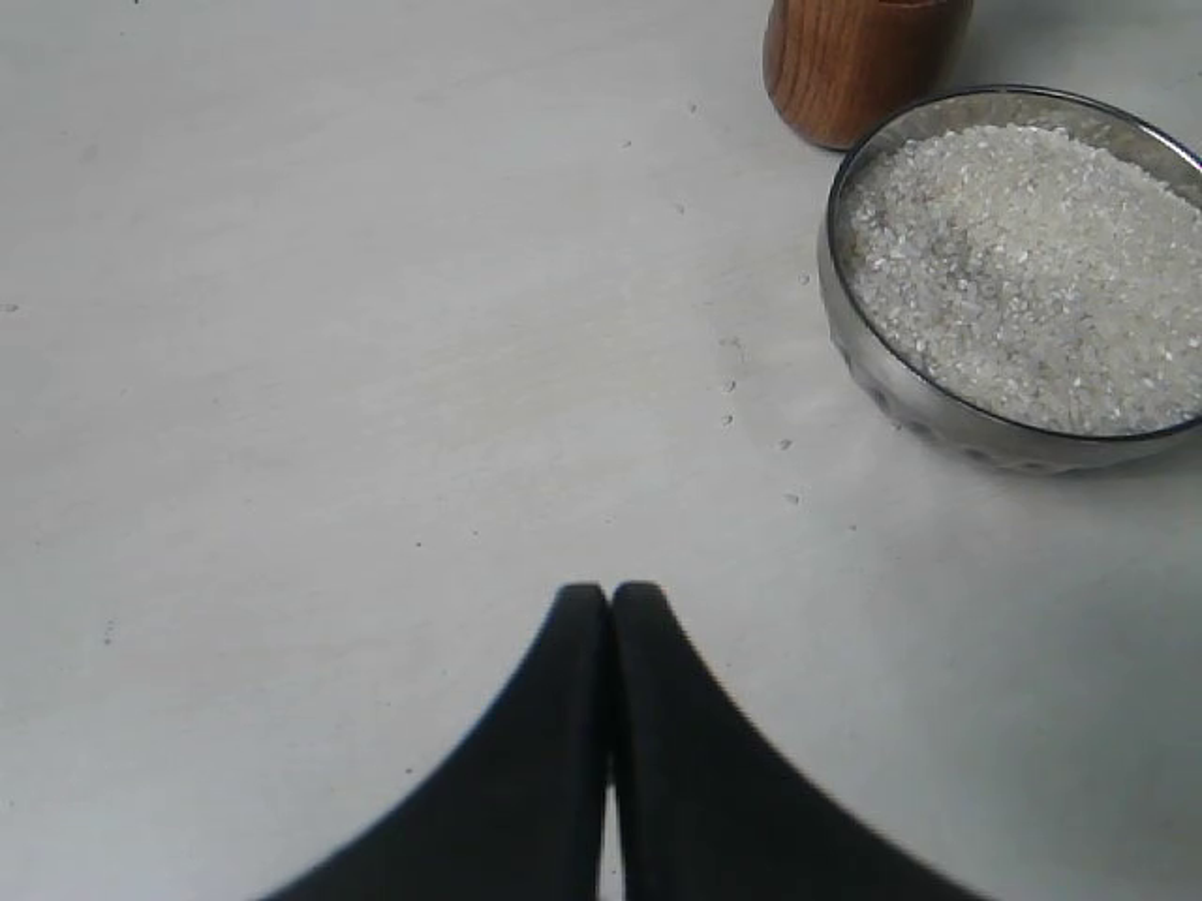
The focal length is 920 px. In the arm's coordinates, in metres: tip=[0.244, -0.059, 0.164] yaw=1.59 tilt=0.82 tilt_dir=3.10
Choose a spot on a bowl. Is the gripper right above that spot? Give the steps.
Bowl: pixel (1003, 442)
Spot straight below the gripper: (563, 775)
Gap right in the picture ≈ 0.126 m
Gap up in the picture ≈ 0.088 m
Picture right, in the arm's axes = (cos(yaw), sin(yaw)) = (cos(1.59), sin(1.59)) = (-0.019, 1.000)
Picture up, in the arm's axes = (-sin(yaw), cos(yaw)) = (-1.000, -0.019)
Move = gap right * picture right + gap up * picture up = 0.126 * (-0.019, 1.000) + 0.088 * (-1.000, -0.019) = (-0.090, 0.124) m
New position = tip + move = (0.244, -0.059) + (-0.090, 0.124) = (0.154, 0.065) m
Length of the move = sqrt((-0.090)^2 + 0.124^2) = 0.153 m
Lined up (within 0.02 m)? 0.153 >= 0.02, so no
